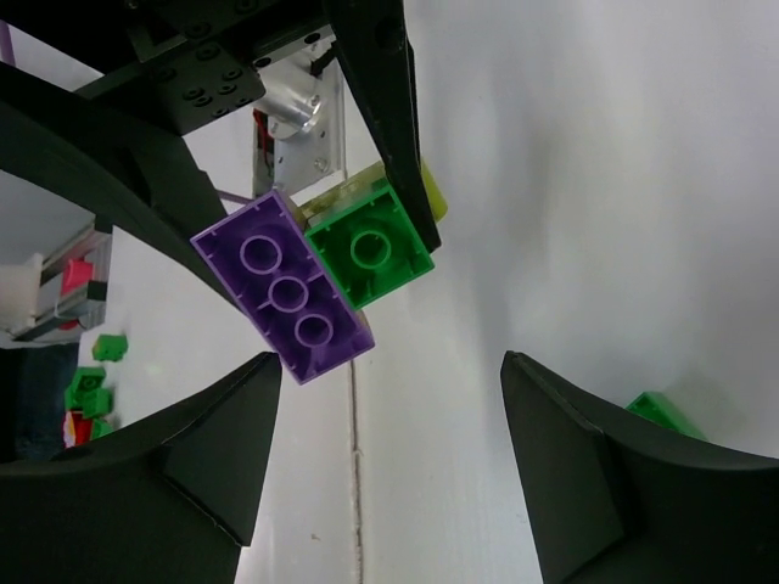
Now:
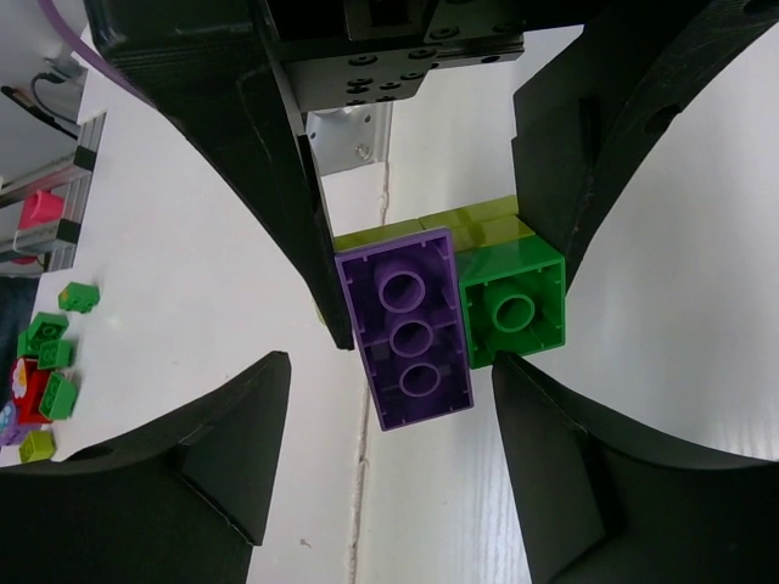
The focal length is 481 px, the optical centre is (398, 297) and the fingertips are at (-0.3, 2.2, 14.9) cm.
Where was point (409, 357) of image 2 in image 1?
[294, 312]
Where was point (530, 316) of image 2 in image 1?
[388, 250]
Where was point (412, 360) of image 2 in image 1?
[298, 314]
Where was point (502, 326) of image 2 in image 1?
[364, 264]
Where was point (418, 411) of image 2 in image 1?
[326, 360]
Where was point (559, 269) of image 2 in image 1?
[391, 198]
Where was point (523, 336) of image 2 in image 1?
[400, 272]
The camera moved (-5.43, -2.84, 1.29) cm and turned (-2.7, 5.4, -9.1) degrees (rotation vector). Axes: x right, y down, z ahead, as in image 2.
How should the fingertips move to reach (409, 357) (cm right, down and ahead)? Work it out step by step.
Match in image 1: (294, 312)
Lens distortion: small
With the camera's turn undone = (294, 312) rotated by (2.7, -5.4, 9.1) degrees = (246, 269)
Disparity in x = 246 - 409 = -163 px
Pixels from centre = 246 - 398 = -152 px
Depth = (focal length × move right - pixels from centre × move ahead) / disparity = (481 × (-5.43) - (-152) × 1.29) / (-163) = (-2611.83 - (-196.08)) / (-163) = -2415.75 / (-163) = 14.8 cm
Right of the camera = (x - centre x) × depth / focal length = (409 - 398) × 14.8 / 481 = 0.3 cm
Down from the camera = (y - centre y) × depth / focal length = (357 - 297) × 14.8 / 481 = 1.8 cm
From the fingertips = (right, down, depth) - fingertips = (0.3, 1.8, 14.8) - (-0.3, 2.2, 14.9) = (0.6, -0.4, -0.1) cm
Between the fingers? yes
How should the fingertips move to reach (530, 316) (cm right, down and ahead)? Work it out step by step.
Match in image 1: (388, 250)
Lens distortion: small
With the camera's turn undone = (388, 250) rotated by (2.7, -5.4, 9.1) degrees = (352, 222)
Disparity in x = 352 - 530 = -178 px
Pixels from centre = 352 - 398 = -46 px
Depth = (focal length × move right - pixels from centre × move ahead) / disparity = (481 × (-5.43) - (-46) × 1.29) / (-178) = (-2611.83 - (-59.34)) / (-178) = -2552.49 / (-178) = 14.3 cm
Right of the camera = (x - centre x) × depth / focal length = (530 - 398) × 14.3 / 481 = 3.9 cm
Down from the camera = (y - centre y) × depth / focal length = (316 - 297) × 14.3 / 481 = 0.6 cm
From the fingertips = (right, down, depth) - fingertips = (3.9, 0.6, 14.3) - (-0.3, 2.2, 14.9) = (4.2, -1.6, -0.6) cm
Between the fingers? maybe
